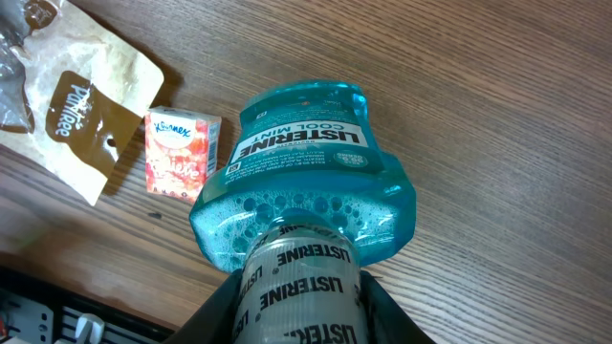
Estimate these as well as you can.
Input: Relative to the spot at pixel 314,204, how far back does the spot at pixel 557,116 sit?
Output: about 14.3 centimetres
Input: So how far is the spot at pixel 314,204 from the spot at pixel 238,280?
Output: about 2.9 centimetres
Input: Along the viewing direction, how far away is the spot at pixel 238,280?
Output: about 8.3 centimetres
